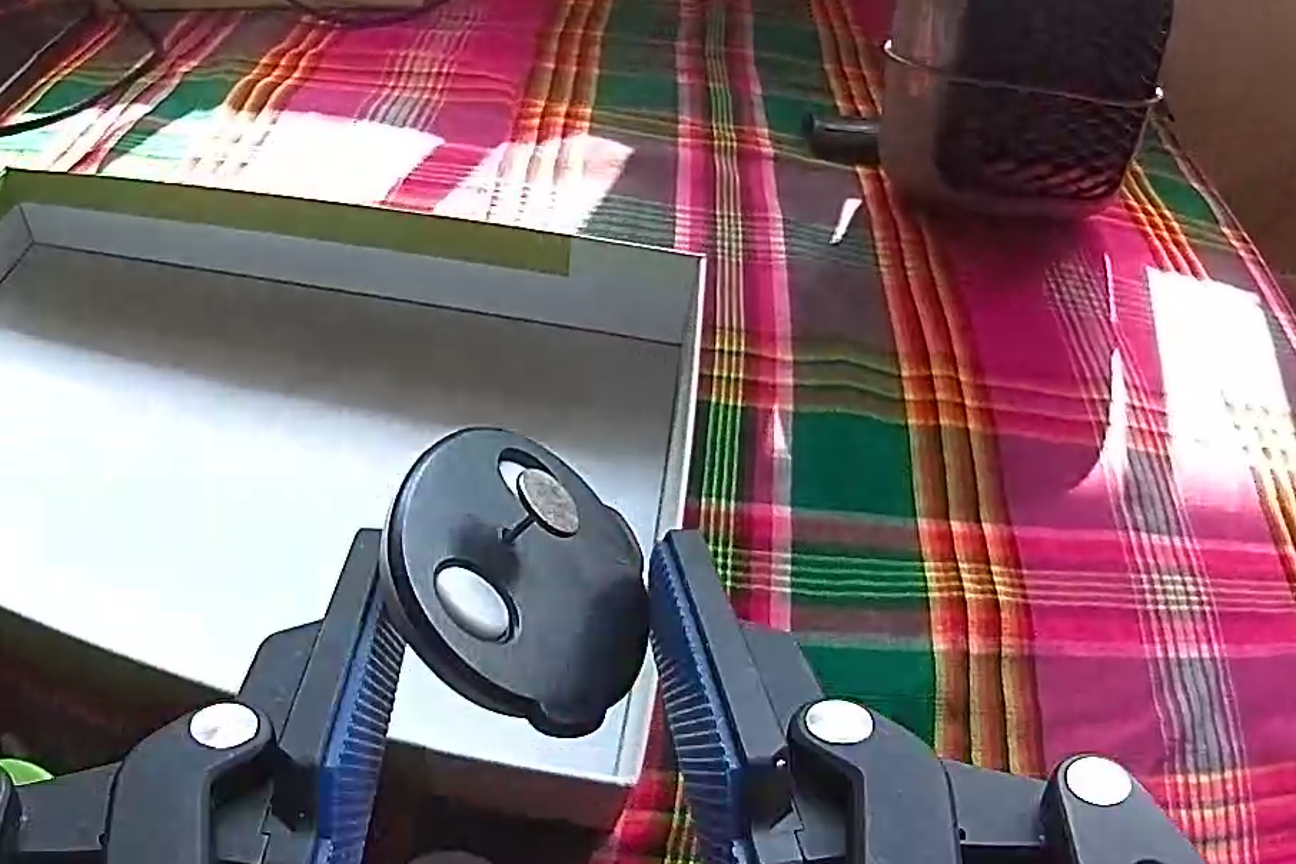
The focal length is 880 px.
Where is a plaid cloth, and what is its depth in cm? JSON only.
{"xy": [1053, 489], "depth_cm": 22.4}
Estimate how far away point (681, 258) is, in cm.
23.6
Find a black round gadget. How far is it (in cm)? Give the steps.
Position in the image: (512, 580)
Edge pixels: (408, 474), (626, 691)
Size in pixels = √((626 − 408)² + (691 − 474)²) = 308 px
Real size ≈ 4.1 cm
Distance from the camera = focal length × real size / size in pixels = 880 × 4.1 / 308 = 11.7 cm
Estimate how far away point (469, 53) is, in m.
0.401
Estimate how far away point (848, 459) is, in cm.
23.3
